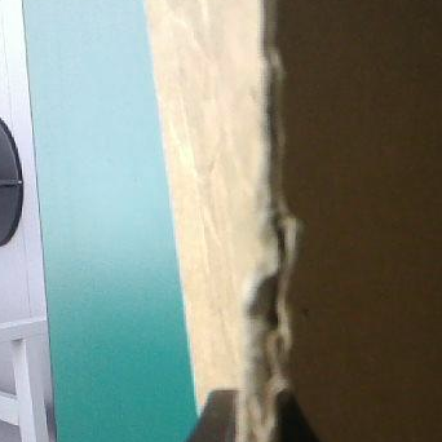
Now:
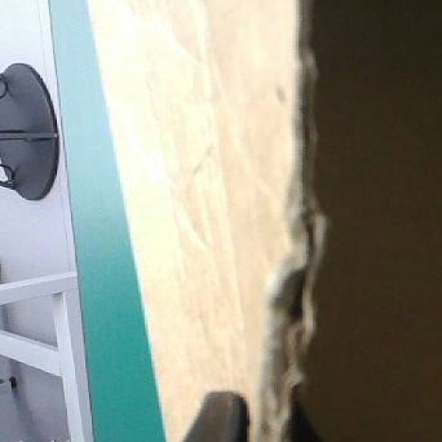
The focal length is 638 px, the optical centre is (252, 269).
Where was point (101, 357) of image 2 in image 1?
[70, 390]
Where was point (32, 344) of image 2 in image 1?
out of view
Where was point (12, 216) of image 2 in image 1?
out of view
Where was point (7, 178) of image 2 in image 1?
out of view
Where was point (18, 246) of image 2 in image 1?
out of view
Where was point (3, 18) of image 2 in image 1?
out of view
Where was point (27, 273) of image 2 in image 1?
out of view
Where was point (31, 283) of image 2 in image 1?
out of view
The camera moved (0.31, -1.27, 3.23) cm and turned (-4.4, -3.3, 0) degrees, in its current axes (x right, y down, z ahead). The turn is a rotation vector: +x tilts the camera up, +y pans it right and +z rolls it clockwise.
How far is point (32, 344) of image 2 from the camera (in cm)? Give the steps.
In image 1: out of view, so can't triangulate
Depth ≈ 260.9 cm
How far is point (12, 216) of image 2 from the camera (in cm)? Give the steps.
In image 1: out of view, so can't triangulate
Depth ≈ 278.8 cm
